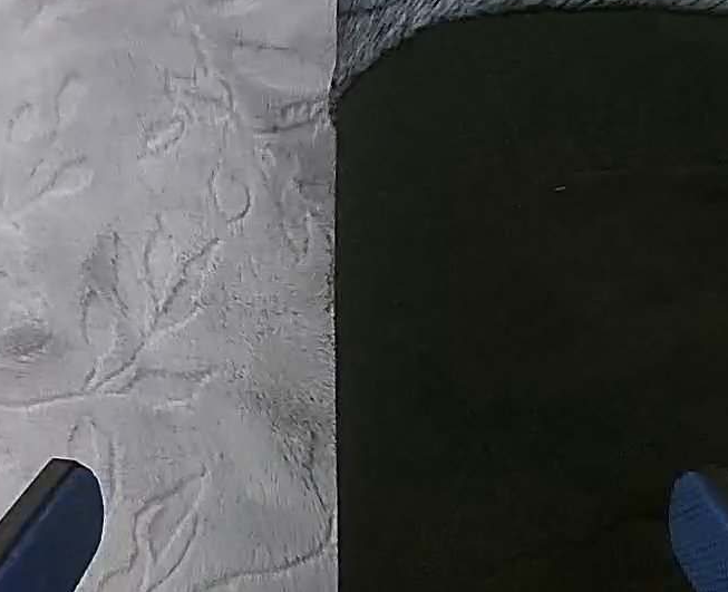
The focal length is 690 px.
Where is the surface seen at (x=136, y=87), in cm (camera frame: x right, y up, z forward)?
(-7.7, 7.0, 21.6)

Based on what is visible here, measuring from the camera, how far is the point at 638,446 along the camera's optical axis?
0.144m

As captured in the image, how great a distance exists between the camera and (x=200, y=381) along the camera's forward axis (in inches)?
7.87

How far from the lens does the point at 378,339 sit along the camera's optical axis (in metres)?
0.158

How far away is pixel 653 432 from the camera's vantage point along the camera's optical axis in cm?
14.4

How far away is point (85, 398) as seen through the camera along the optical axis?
20.1 cm

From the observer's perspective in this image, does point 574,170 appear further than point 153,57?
No

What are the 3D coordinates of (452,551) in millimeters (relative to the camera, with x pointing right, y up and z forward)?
(19, -57, 144)

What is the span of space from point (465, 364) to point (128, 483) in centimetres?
11.2

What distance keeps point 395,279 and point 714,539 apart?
90 mm

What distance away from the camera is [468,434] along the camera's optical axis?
148 mm

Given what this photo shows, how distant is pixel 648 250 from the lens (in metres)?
0.152

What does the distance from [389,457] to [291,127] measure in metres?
0.111

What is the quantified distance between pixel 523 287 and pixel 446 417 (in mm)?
34

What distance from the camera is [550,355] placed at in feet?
0.491

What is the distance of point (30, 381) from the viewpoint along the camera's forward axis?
0.666 ft

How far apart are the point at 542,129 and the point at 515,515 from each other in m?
0.090

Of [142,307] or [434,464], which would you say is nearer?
[434,464]

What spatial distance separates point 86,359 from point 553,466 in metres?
0.142

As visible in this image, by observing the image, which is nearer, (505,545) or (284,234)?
(505,545)

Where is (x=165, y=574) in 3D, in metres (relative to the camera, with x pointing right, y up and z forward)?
(-0.060, -0.084, 0.190)
